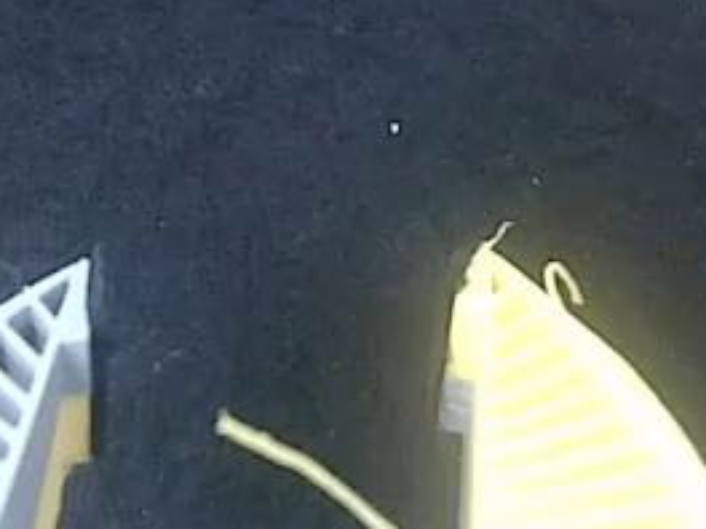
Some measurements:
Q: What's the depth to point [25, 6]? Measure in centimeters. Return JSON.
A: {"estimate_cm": 23.0}
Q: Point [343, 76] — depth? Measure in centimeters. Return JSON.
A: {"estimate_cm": 23.2}
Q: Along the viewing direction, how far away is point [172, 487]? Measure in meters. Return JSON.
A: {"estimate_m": 0.196}
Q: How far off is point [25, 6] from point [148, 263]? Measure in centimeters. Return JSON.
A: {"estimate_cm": 6.1}
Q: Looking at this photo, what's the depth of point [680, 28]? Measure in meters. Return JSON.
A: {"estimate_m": 0.247}
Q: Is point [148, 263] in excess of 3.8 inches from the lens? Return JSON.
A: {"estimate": true}
